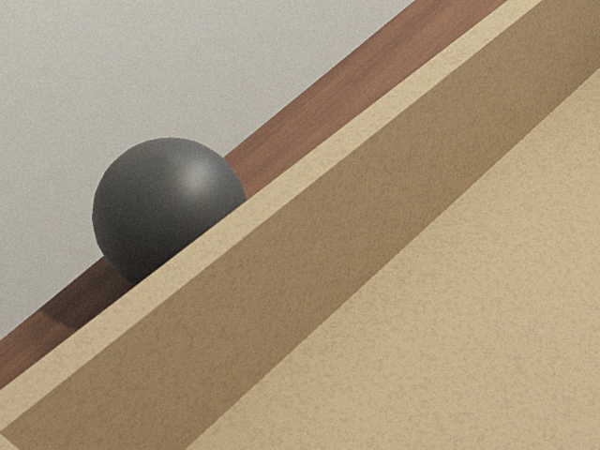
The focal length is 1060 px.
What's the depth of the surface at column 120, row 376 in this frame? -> Roughly 0.293 m
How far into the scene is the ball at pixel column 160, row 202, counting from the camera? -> Roughly 0.359 m
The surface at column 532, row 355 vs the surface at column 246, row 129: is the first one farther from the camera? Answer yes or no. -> No
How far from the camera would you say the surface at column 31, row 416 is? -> Roughly 0.269 m
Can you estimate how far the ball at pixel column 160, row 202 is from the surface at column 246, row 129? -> Roughly 0.698 m
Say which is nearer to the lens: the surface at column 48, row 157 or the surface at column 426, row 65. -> The surface at column 426, row 65
